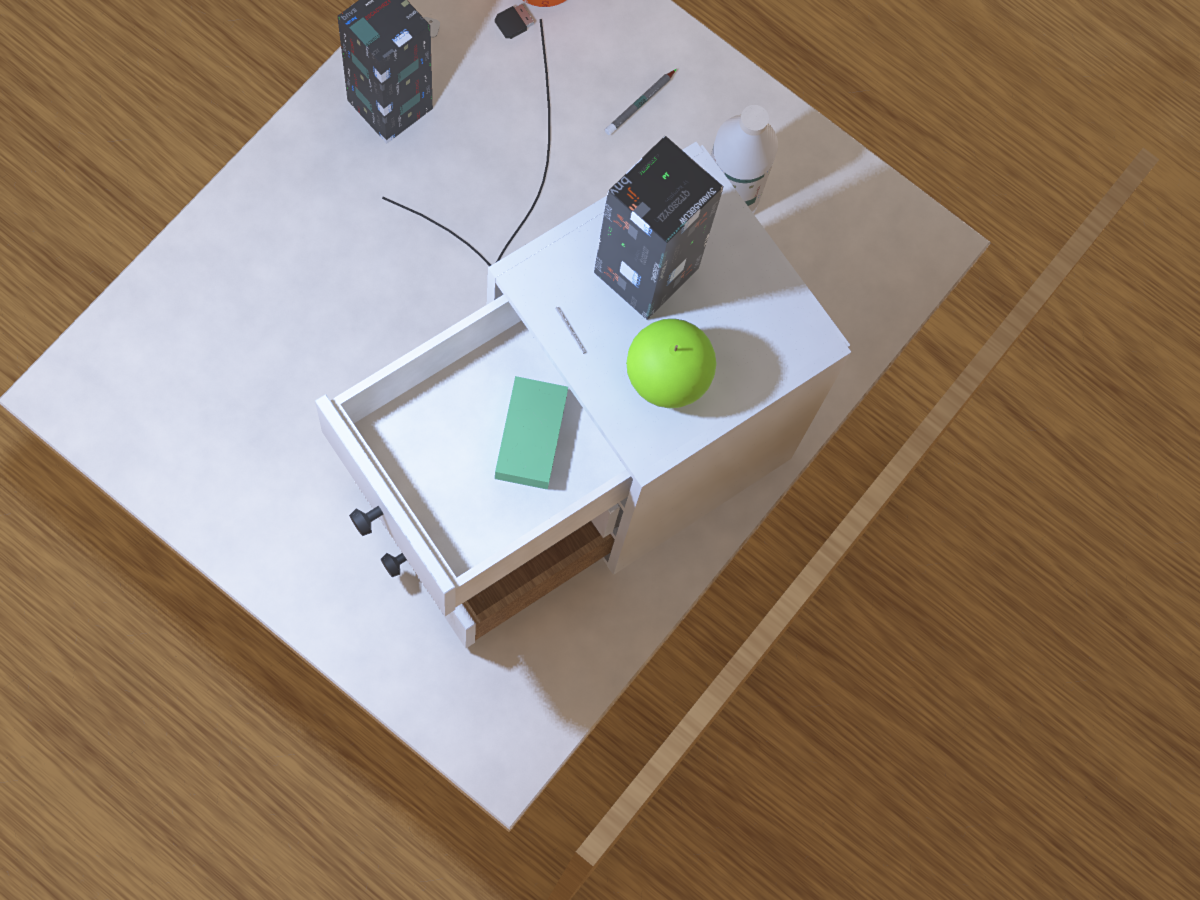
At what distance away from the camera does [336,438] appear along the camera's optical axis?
194.0 centimetres

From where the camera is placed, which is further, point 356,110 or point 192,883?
point 192,883

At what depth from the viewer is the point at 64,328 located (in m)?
2.993

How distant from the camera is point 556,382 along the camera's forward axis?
6.721 ft

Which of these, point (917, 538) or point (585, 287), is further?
point (917, 538)

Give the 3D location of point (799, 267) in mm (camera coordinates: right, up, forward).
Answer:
(231, 211, 2374)

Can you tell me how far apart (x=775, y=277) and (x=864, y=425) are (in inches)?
43.01

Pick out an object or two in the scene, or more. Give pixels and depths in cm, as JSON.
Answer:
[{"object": "pen", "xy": [639, 102], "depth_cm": 240.9}, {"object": "bottle", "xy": [746, 152], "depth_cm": 222.3}]

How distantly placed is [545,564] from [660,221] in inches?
22.96

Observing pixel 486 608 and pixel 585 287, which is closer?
pixel 585 287

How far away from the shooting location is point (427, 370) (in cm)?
201.8

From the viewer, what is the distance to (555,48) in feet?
7.978

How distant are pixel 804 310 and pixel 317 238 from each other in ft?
2.144

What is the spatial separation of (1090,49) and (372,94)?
1413mm

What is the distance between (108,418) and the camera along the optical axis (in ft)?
7.445

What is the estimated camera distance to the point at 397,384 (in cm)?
199.9

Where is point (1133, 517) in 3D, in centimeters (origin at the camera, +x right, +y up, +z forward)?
(78.6, -9.9, 302.0)

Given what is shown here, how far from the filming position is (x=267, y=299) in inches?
91.35
